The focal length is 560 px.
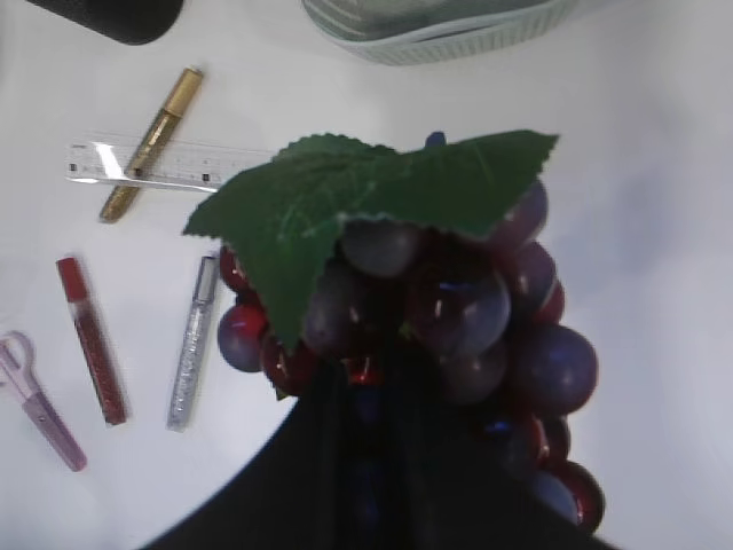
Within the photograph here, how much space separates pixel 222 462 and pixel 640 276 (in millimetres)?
311

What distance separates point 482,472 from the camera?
76 millimetres

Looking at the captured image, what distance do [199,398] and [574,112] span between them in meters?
0.321

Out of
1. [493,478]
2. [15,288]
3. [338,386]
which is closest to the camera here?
[493,478]

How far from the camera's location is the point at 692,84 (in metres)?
0.317

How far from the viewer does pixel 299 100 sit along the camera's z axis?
1.247ft

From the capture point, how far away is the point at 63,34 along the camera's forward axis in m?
0.426

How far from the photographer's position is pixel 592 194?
33.5cm

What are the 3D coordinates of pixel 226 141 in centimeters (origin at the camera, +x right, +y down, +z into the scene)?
(-10.0, -7.9, 39.7)

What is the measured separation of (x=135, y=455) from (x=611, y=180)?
1.279 ft

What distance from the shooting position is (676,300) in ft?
1.072

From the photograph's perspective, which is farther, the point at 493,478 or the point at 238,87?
the point at 238,87

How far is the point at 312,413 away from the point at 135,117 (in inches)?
15.06

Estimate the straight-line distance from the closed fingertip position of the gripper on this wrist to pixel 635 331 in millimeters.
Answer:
266

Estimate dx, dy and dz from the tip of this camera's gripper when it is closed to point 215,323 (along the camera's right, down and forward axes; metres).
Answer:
(-0.109, 0.025, 0.286)

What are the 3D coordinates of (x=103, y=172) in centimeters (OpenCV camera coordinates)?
(-19.2, -5.9, 40.9)

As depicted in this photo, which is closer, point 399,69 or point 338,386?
point 338,386

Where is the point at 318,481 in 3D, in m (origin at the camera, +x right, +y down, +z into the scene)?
(-0.006, 0.029, 0.073)

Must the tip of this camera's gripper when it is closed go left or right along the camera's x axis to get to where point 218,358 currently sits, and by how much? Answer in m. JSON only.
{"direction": "left", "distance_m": 0.108}

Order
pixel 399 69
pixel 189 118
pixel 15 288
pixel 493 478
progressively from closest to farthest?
pixel 493 478
pixel 399 69
pixel 189 118
pixel 15 288

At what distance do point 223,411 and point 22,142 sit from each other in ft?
0.864

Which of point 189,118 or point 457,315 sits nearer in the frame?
point 457,315

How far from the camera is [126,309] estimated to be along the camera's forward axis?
1.403ft

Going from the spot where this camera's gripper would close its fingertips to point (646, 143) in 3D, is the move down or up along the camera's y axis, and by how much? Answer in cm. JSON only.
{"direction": "up", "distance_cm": 8.8}

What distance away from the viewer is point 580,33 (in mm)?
331

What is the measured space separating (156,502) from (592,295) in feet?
1.151

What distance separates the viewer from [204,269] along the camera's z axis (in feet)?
1.299
